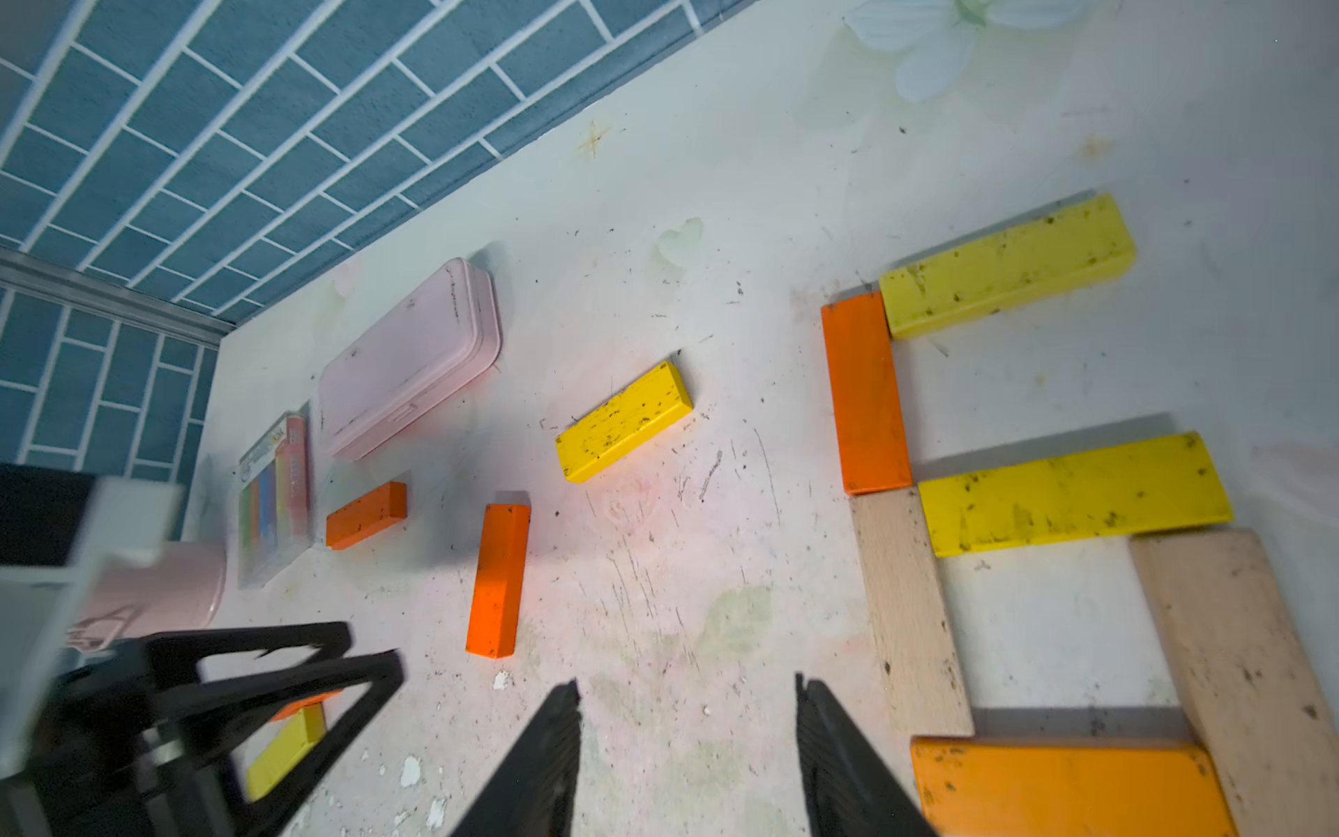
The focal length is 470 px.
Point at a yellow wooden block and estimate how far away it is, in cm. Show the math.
Position in the image: (653, 402)
Edges: (561, 463), (682, 383)
Apparent size = sqrt((682 - 561)^2 + (463 - 383)^2) = 145 px
Actual size: about 9.3 cm
Distance from the camera = focal length * actual size / apparent size = 470 * 9.3 / 145 = 30.1 cm
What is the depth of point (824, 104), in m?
0.280
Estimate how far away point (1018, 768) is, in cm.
16.8
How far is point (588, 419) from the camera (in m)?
0.297
